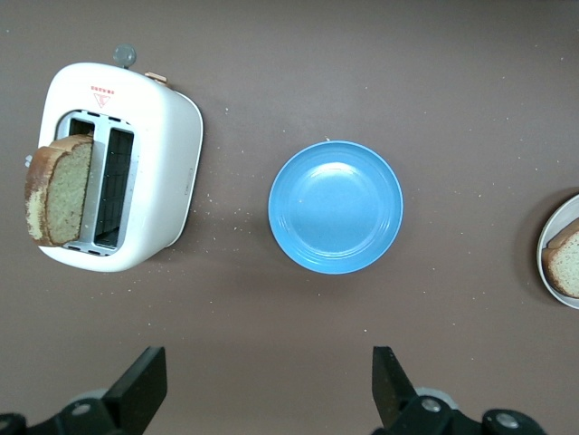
what's the x/y/z offset of the toaster from the fingertips in centimeters? camera axes: x right, y up, z backward
(-14.1, 15.9, -19.6)
